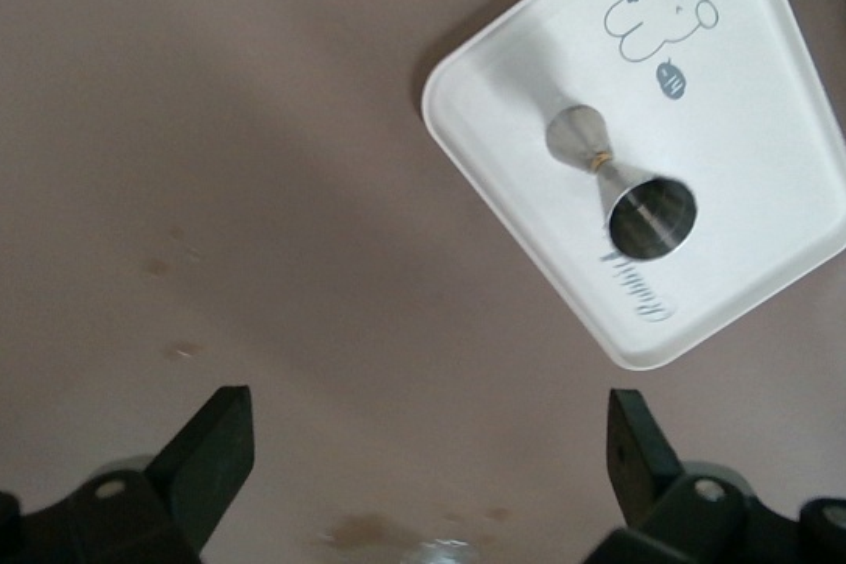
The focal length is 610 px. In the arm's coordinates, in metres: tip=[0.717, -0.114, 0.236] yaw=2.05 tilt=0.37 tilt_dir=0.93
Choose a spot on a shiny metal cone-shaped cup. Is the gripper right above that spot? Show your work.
Shiny metal cone-shaped cup: pixel (652, 209)
Spot straight below the gripper: (386, 147)
Gap right in the image: about 0.123 m
Gap up in the image: about -0.004 m
Image right, in the arm's axes = (cos(yaw), sin(yaw)) = (cos(2.05), sin(2.05)) = (-0.461, 0.887)
Image up, in the arm's axes = (-sin(yaw), cos(yaw)) = (-0.887, -0.461)
Move = gap right * image right + gap up * image up = 0.123 * (-0.461, 0.887) + (-0.004) * (-0.887, -0.461) = (-0.053, 0.111) m
Target = tip + move = (0.717, -0.114) + (-0.053, 0.111) = (0.664, -0.003) m
Length of the move = sqrt((-0.053)^2 + 0.111^2) = 0.123 m
Lined up (within 0.02 m)? 0.123 >= 0.02, so no
